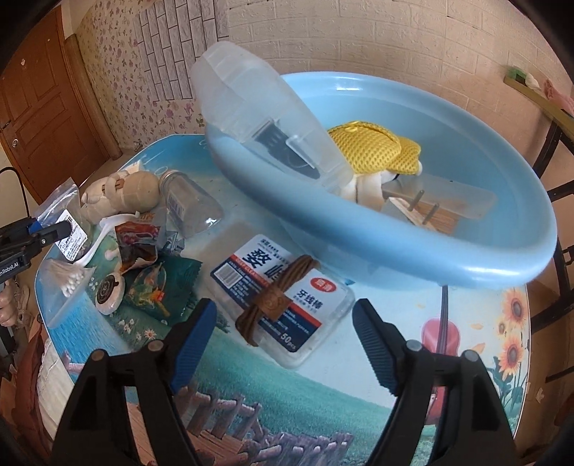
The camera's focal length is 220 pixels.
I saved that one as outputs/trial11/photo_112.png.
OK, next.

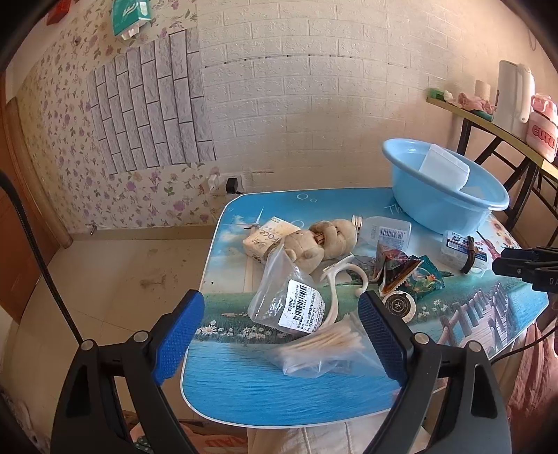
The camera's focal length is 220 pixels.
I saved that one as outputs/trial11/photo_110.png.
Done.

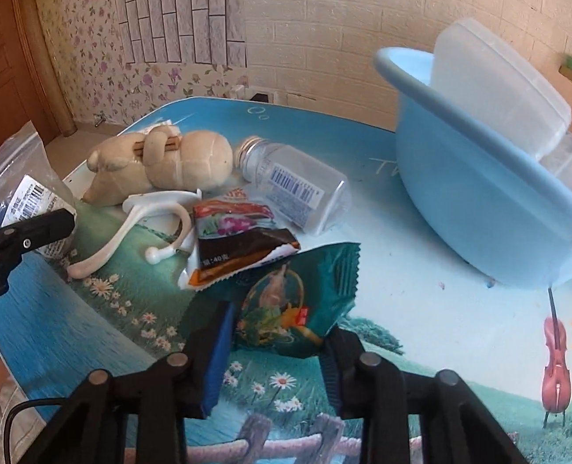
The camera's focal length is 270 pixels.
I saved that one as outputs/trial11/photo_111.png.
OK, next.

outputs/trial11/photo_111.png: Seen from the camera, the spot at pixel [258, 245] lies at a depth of 11.8 cm.
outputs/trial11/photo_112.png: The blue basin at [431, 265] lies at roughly 4.6 cm from the camera.
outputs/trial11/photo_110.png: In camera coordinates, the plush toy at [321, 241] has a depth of 22.2 cm.
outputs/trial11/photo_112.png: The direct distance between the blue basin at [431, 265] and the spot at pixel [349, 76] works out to 23.9 cm.
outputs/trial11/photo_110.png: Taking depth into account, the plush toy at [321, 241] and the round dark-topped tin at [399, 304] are 10.8 cm apart.
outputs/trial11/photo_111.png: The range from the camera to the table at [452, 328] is 12.4 cm.
